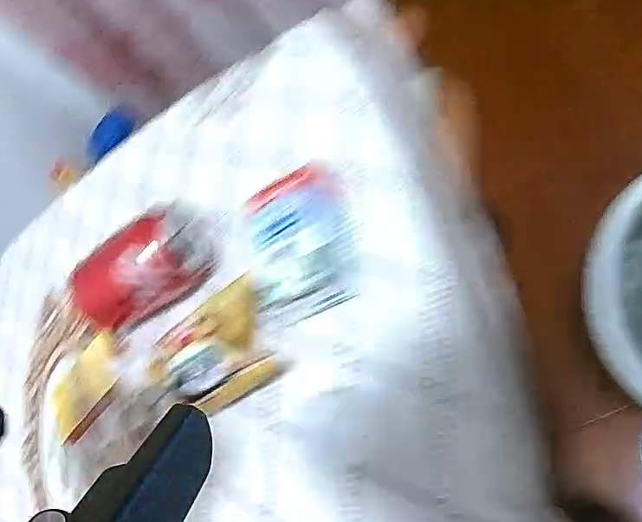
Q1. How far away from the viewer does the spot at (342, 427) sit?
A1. around 0.299 m

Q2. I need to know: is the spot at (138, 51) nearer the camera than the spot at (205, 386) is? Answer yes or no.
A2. no

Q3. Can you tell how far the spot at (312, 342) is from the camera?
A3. around 0.329 m

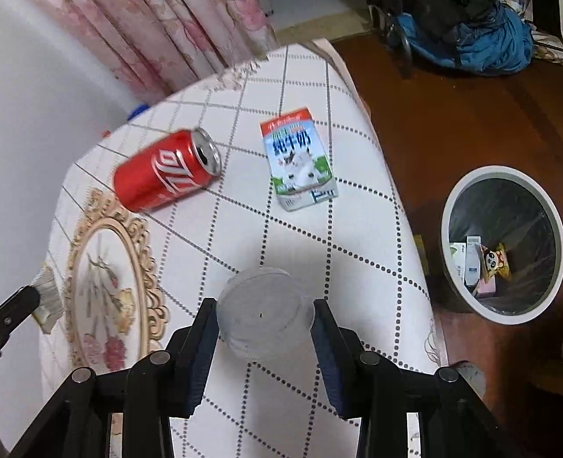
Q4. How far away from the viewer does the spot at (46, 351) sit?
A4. around 0.287 m

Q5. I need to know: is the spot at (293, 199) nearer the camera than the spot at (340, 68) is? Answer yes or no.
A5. yes

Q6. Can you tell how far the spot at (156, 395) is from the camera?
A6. around 0.058 m

